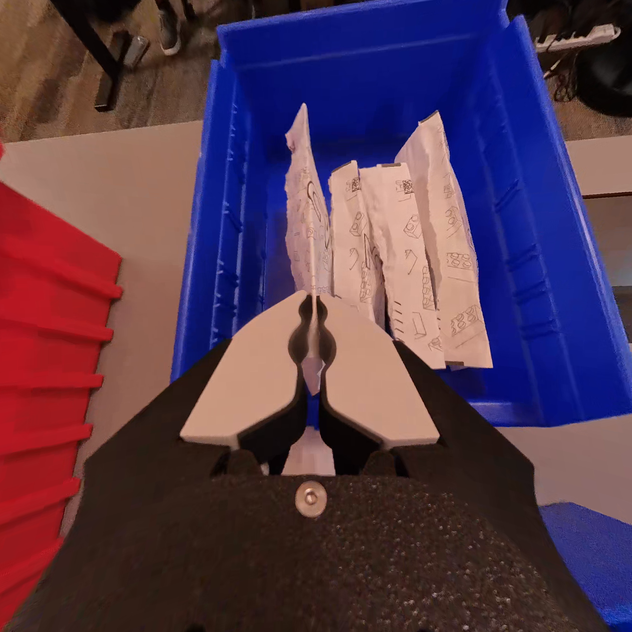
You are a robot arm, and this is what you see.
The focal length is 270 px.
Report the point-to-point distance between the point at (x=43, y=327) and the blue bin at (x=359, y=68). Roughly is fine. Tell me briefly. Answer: Approximately 0.30 m.
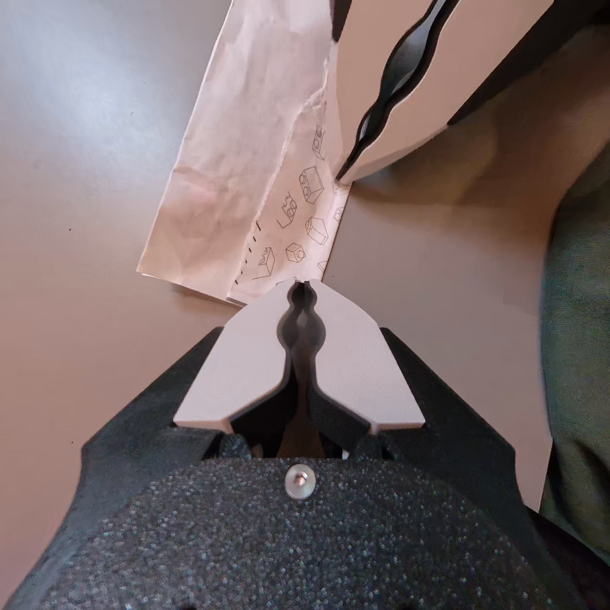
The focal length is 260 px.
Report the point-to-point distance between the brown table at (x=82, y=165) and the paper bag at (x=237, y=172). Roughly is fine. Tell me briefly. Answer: Approximately 0.09 m.
